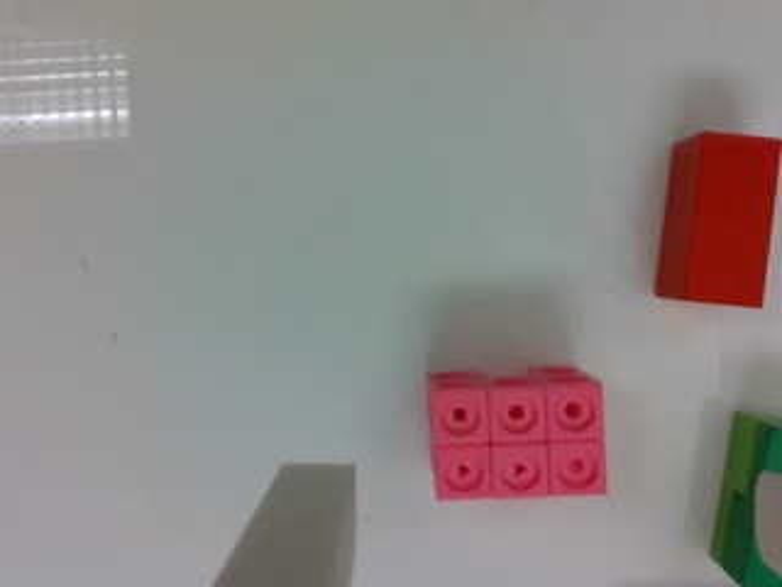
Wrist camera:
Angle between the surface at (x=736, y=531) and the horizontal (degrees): 83 degrees
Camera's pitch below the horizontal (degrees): 87 degrees
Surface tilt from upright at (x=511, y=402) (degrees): 71 degrees
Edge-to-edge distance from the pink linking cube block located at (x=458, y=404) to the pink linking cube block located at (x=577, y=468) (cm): 2.2 cm
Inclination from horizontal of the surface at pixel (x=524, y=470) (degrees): 6 degrees
